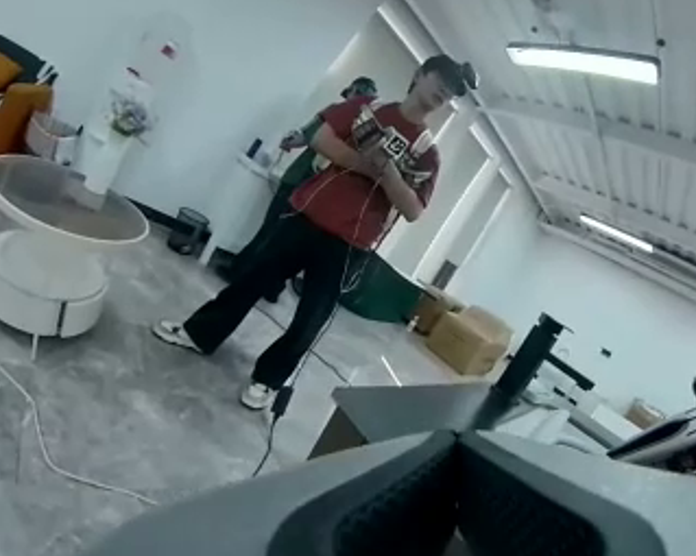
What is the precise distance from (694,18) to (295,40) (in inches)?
110.91

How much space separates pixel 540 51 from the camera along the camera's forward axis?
5.689 ft

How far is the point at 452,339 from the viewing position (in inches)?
132.22

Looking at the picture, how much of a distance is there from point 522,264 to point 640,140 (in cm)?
277.4

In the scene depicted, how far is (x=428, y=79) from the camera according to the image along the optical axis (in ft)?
3.638

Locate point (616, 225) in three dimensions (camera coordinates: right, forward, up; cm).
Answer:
(350.0, 336.1, 71.5)

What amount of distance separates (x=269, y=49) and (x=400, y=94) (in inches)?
55.29

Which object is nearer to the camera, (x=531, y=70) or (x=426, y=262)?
(x=531, y=70)

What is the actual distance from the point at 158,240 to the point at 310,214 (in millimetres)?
1665

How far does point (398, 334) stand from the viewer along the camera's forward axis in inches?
135.73

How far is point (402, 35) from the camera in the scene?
275.1 cm

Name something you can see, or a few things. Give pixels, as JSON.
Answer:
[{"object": "round white table", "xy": [53, 245]}]

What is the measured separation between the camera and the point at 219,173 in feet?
8.881

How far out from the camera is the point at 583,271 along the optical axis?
12.821 ft

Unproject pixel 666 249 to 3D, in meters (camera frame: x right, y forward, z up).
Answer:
(4.146, 3.009, 0.375)

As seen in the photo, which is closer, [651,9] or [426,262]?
[651,9]

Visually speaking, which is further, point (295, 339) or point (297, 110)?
point (297, 110)

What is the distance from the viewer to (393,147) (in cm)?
107.2
